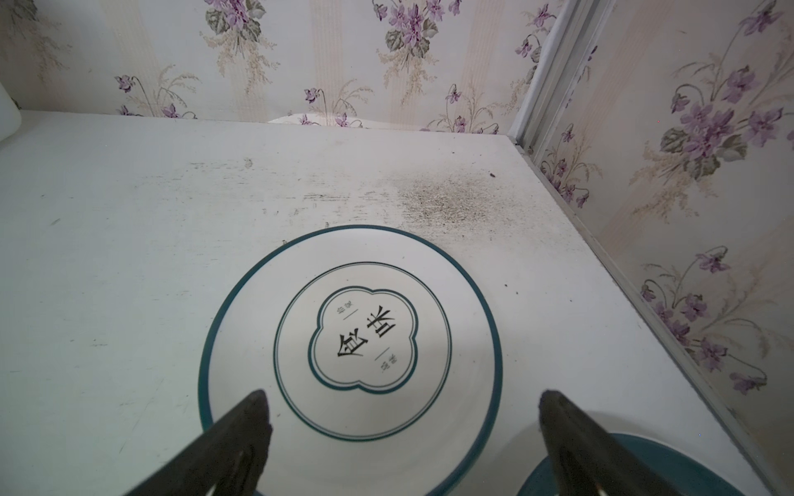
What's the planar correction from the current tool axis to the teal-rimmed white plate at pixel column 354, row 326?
The gripper should go 32 millimeters to the left and 50 millimeters down.
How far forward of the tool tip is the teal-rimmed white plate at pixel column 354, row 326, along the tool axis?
The teal-rimmed white plate at pixel column 354, row 326: 92 millimeters.
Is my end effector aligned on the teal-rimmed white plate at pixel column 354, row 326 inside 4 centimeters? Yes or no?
No.
